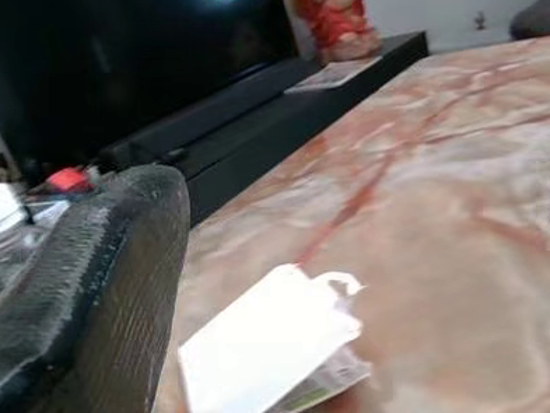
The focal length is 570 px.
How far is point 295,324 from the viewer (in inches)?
11.02

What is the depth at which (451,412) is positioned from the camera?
0.765 ft

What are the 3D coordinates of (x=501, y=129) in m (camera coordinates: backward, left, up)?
(-0.501, -0.203, 0.069)

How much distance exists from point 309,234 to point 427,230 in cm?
9.3

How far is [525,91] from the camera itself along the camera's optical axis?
578 millimetres

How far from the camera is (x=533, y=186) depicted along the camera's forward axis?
38.7 cm

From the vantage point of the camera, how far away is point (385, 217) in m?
0.418

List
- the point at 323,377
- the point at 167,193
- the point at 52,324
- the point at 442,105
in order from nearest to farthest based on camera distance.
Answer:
the point at 52,324
the point at 167,193
the point at 323,377
the point at 442,105

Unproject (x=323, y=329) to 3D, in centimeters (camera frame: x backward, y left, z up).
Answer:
(-26.0, -2.2, -5.7)

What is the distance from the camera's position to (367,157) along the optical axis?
548 millimetres

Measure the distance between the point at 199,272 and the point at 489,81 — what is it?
42.2 centimetres

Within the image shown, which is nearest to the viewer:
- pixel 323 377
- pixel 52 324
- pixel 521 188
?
pixel 52 324

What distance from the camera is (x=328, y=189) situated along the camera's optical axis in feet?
1.657

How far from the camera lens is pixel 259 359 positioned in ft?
0.891

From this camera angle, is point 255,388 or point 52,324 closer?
point 52,324

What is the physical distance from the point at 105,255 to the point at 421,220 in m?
0.350

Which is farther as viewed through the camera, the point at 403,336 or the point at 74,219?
the point at 403,336

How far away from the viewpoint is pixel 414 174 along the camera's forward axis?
18.56 inches

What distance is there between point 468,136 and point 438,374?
310mm

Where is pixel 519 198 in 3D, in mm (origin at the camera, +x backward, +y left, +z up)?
(-379, -167, 6)

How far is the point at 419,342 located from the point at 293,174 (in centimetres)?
31.3

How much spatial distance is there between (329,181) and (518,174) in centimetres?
17.0

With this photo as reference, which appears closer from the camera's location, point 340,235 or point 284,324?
point 284,324
